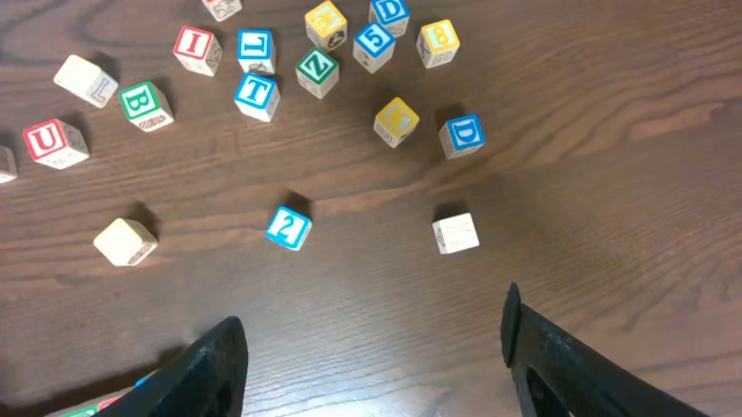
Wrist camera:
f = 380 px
Input: If y increases upward from the bottom of the image, is the y of the yellow block at x=326, y=17 minus the y of the yellow-faced cube at x=395, y=123 negative or positive?
1. positive 2. negative
Output: 1. positive
Input: If the pale-sided cube at x=81, y=77 and the yellow block at x=326, y=17 traded places in a tray, with the pale-sided cube at x=81, y=77 moving to where the yellow block at x=326, y=17 is, which way in the image would the pale-sided cube at x=81, y=77 move, left or right?
1. right 2. left
Output: 1. right
Input: After the wrist spins the camera half a turn around its viewing axis, where would the yellow-faced cube at x=395, y=123 be relative to the pale-sided cube at x=81, y=77: left or right?
1. right 2. left
Output: 2. left
Input: Gripper yanks the yellow block at x=326, y=17 sideways, camera view: which way does it go, right or left?
1. left 2. right
Output: 2. right
